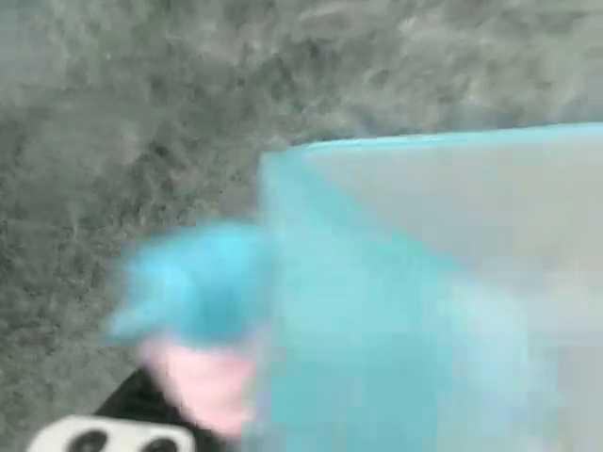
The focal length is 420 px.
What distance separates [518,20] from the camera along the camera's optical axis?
136 millimetres

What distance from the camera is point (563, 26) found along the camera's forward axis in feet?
0.453

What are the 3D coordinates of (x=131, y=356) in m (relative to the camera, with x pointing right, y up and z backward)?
(-0.067, -0.049, -0.160)

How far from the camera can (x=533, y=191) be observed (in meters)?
0.153

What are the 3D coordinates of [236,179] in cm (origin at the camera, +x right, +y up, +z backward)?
(-2.5, 1.6, -14.4)

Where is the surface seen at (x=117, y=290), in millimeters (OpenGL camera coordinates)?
(-69, -23, -152)

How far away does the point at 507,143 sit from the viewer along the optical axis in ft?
0.484

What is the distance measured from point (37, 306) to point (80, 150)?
0.195 feet

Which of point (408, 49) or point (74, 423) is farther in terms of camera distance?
point (408, 49)

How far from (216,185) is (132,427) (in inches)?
3.39

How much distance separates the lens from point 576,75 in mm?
143

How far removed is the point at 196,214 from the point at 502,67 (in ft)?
0.372

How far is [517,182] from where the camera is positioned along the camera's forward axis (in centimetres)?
15.2

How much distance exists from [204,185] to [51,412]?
110 mm

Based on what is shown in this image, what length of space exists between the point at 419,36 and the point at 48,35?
0.372 feet

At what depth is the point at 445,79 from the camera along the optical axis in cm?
14.0

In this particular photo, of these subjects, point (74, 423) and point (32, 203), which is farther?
point (32, 203)

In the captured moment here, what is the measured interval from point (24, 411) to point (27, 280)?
0.185 feet

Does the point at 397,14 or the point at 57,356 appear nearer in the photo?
the point at 397,14

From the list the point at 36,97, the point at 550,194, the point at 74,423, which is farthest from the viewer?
the point at 550,194

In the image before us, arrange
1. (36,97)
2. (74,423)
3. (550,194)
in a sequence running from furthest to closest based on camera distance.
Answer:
(550,194) → (36,97) → (74,423)

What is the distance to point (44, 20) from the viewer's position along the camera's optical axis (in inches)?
4.94

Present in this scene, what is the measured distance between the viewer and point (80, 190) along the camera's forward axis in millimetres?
140
